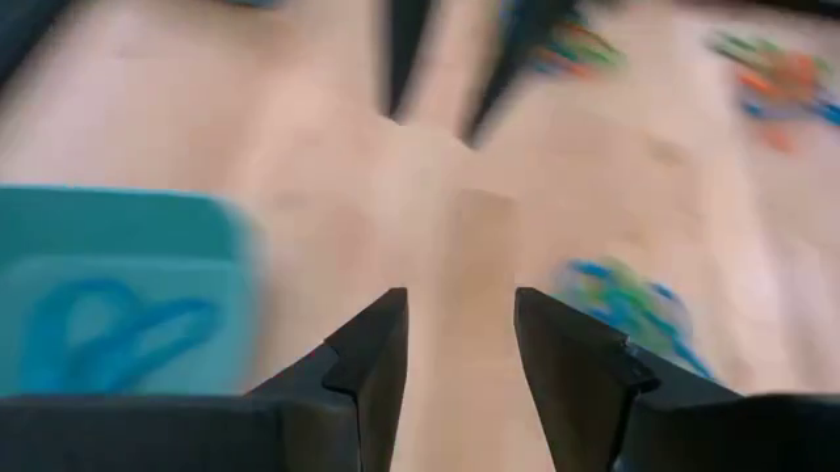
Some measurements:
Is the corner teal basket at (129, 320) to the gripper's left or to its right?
left
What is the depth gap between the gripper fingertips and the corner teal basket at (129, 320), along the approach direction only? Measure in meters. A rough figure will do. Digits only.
0.10
